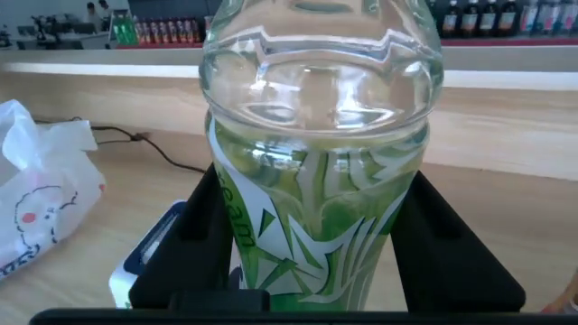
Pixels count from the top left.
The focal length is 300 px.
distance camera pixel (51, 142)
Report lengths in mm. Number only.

403

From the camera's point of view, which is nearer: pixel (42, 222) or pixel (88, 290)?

pixel (88, 290)

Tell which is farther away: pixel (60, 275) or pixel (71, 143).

pixel (71, 143)

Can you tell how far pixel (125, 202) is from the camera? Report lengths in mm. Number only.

385

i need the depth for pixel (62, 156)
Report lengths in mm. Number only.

403

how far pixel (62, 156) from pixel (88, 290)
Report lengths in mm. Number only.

222

